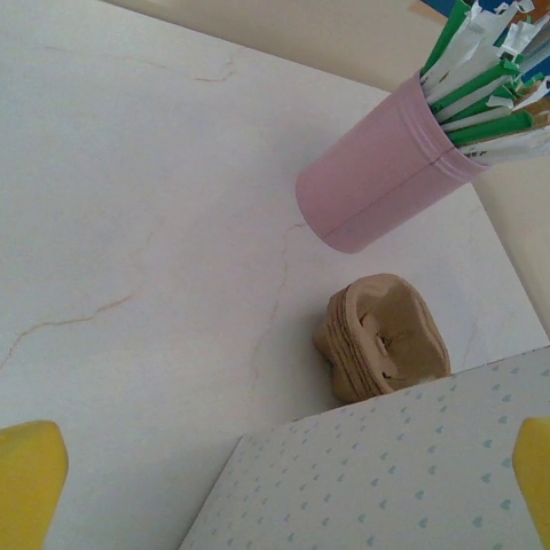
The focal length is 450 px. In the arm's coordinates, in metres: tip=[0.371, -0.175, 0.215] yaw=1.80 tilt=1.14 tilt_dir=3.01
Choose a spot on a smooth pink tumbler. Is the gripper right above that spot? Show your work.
Smooth pink tumbler: at (397, 163)
Spot straight below the gripper: (54, 513)
Offset right in the picture: about 0.174 m
Offset up in the picture: about 0.256 m
Picture right, in the arm's axes = (cos(yaw), sin(yaw)) = (cos(1.80), sin(1.80)) = (-0.227, 0.974)
Picture up, in the arm's axes = (-sin(yaw), cos(yaw)) = (-0.974, -0.227)
Move = offset right * picture right + offset up * picture up = 0.174 * (-0.227, 0.974) + 0.256 * (-0.974, -0.227) = (-0.289, 0.111) m
New position = tip + move = (0.371, -0.175) + (-0.289, 0.111) = (0.082, -0.064) m
Length of the move = sqrt((-0.289)^2 + 0.111^2) = 0.310 m
Lined up (within 0.02 m)? 0.310 >= 0.02, so no
